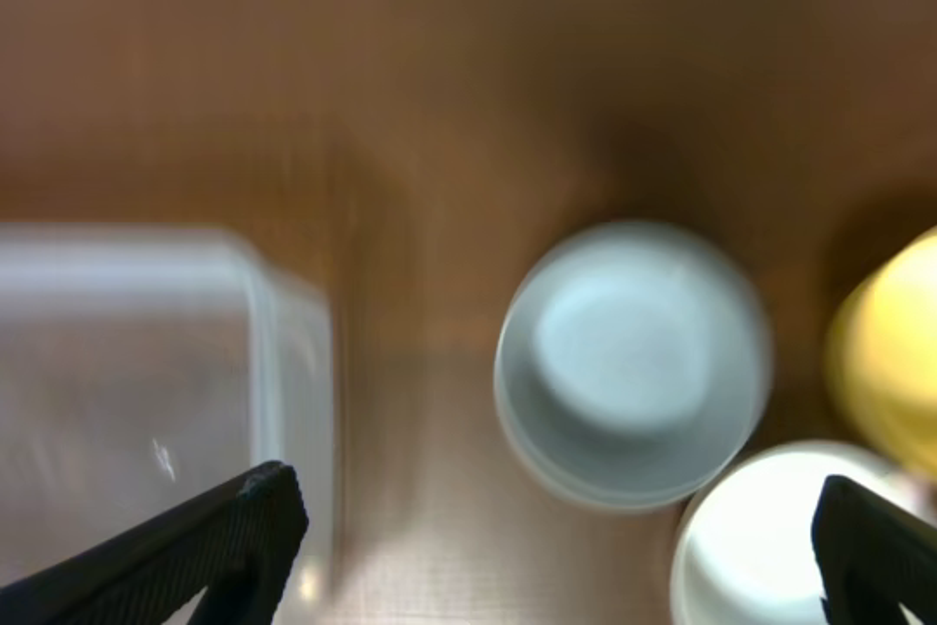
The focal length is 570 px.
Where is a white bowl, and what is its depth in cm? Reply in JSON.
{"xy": [634, 361], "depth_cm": 29.8}
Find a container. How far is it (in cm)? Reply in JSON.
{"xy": [167, 339], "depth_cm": 29.5}
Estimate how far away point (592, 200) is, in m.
0.305
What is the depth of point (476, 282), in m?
0.300
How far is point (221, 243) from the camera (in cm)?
29.9
